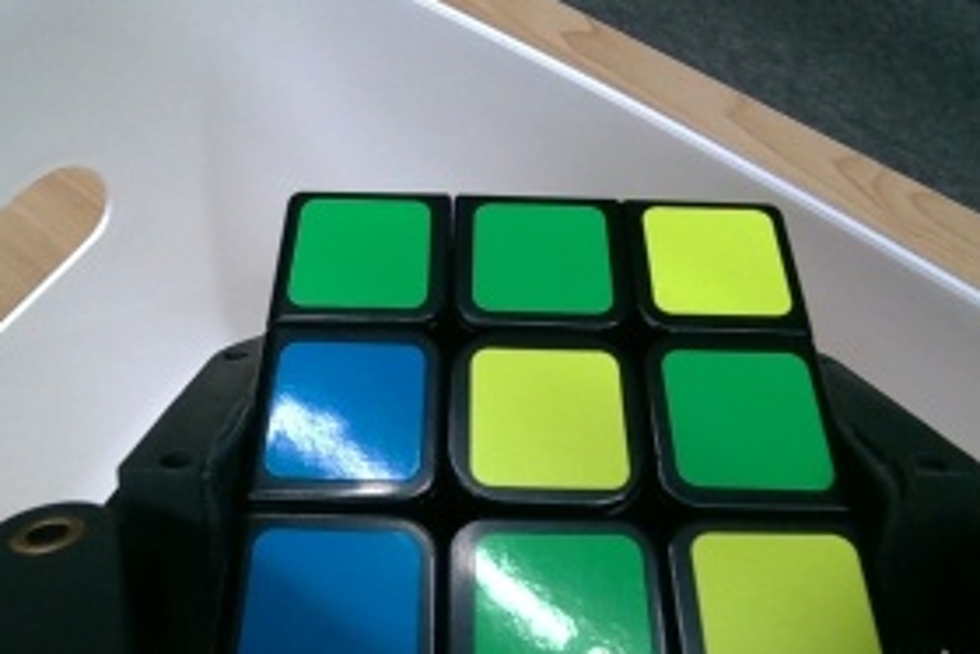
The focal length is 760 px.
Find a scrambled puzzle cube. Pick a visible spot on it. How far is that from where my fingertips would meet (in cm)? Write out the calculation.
Where the fingertips would meet: pixel (513, 421), depth ≈ 11.2 cm
Scrambled puzzle cube: pixel (554, 470), depth ≈ 7.7 cm
Ahead = object depth - fingertip depth = 7.7 - 11.2 = -3.5 cm
Right of the fingertips ≈ 0.1 cm
Down from the fingertips ≈ 0.2 cm
Total distance = sqrt(ahead^2 + right^2 + down^2) = sqrt((-3.5)^2 + 0.1^2 + 0.2^2) = 3.5 cm
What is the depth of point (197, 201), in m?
0.204
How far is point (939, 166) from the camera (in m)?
1.040
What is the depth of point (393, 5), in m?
0.136
